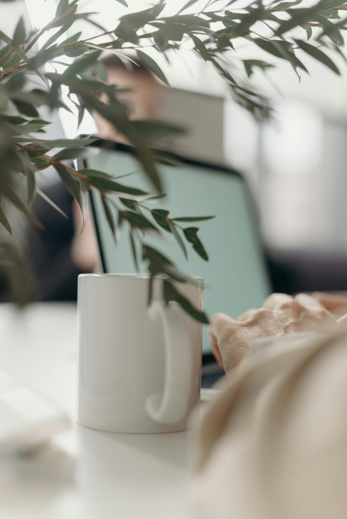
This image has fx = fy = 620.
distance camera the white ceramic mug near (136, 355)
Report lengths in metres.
0.386 metres.
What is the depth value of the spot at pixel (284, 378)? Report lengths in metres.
Close to 0.258 metres.
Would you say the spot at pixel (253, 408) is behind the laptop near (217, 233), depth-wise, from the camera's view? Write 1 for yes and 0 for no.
0
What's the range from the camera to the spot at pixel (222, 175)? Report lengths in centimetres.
82.3 centimetres, roughly.
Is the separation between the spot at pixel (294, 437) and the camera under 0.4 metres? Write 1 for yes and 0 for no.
1
